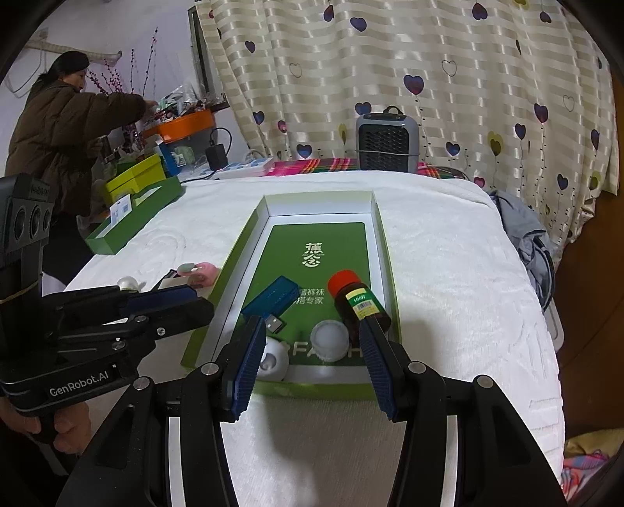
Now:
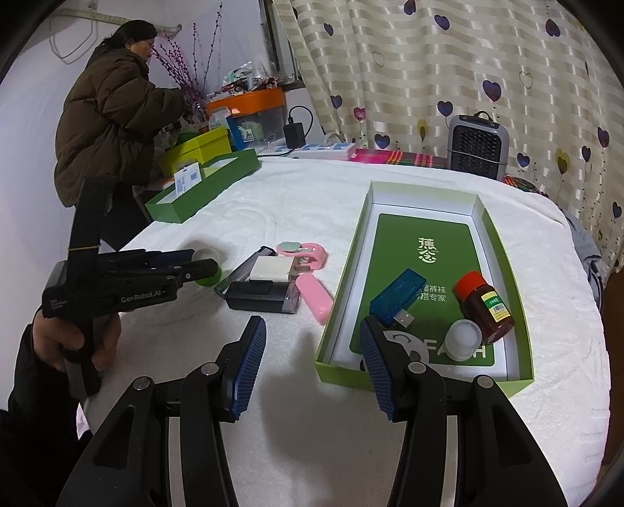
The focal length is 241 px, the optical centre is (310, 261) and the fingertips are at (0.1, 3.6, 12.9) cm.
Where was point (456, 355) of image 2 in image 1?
[322, 356]
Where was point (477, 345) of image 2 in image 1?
[344, 345]
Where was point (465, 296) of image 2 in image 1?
[334, 297]
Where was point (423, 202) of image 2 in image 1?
[319, 208]
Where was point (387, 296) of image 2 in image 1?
[257, 304]
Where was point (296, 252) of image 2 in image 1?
[191, 272]
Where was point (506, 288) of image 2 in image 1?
[387, 282]
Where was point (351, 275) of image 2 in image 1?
[231, 288]
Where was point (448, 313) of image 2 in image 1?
[323, 314]
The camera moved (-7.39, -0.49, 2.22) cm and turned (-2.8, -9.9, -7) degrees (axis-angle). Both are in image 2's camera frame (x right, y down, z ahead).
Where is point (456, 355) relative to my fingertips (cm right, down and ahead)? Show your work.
Same point in image 1: (322, 356)
Lens distortion: too large to triangulate
Depth ≈ 13.7 cm
Right of the camera ≈ 10.2 cm
Down from the camera ≈ 6.6 cm
From the fingertips = (right, down, depth) - fingertips = (10.2, 6.6, 13.7) - (0.1, 3.6, 12.9) = (10.1, 3.0, 0.8) cm
Would closing now pinch that exact spot? no
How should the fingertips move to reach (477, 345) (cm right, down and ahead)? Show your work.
Same point in image 1: (344, 345)
Lens distortion: too large to triangulate
Depth ≈ 12.9 cm
Right of the camera ≈ 11.5 cm
Down from the camera ≈ 5.8 cm
From the fingertips = (right, down, depth) - fingertips = (11.5, 5.8, 12.9) - (0.1, 3.6, 12.9) = (11.4, 2.2, 0.0) cm
Would closing now pinch that exact spot? no
